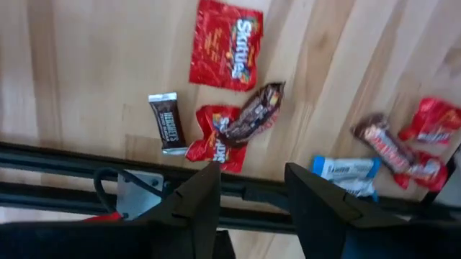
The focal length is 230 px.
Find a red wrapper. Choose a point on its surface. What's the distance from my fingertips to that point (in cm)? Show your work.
Where the fingertips would meet: pixel (254, 172), depth ≈ 11.0 cm
Red wrapper: pixel (227, 36), depth ≈ 23.3 cm
Ahead = object depth - fingertip depth = 23.3 - 11.0 = 12.3 cm
Right of the fingertips ≈ -1.5 cm
Down from the fingertips ≈ -11.5 cm
Distance = √(ahead² + right² + down²) = √(12.3² + (-1.5)² + (-11.5)²) = 16.9 cm
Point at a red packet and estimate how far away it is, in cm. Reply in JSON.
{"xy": [436, 122], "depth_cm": 28.1}
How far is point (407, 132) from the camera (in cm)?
29.8
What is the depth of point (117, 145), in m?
0.27
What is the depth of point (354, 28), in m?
0.25
